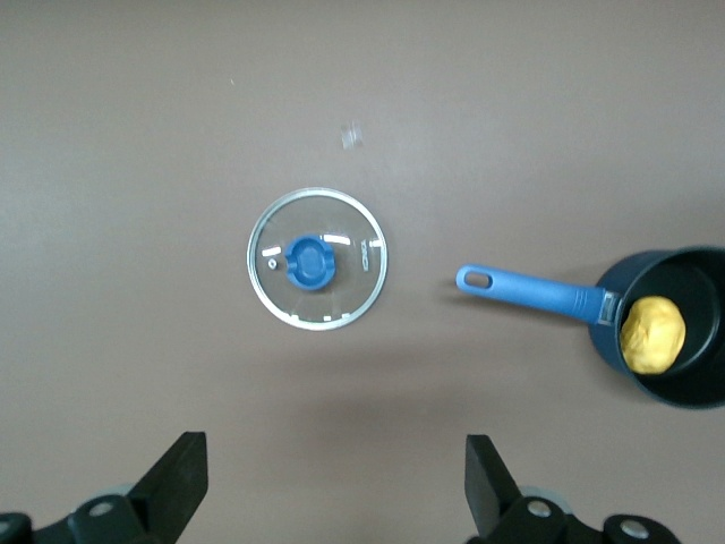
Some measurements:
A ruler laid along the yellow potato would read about 3 inches.
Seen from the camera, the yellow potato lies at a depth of 18 inches.
